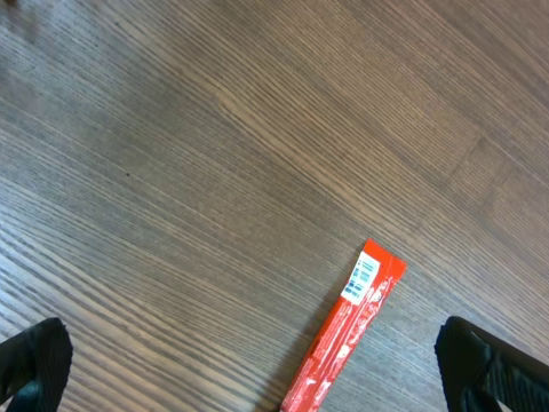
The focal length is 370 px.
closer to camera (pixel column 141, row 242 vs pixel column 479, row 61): Pixel column 141, row 242.
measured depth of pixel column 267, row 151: 0.23 meters.
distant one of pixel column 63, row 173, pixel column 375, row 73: Pixel column 375, row 73.
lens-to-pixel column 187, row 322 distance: 0.23 meters.
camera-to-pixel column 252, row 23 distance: 0.22 meters.
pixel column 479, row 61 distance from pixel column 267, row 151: 0.16 meters.
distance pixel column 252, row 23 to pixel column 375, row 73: 0.09 meters.
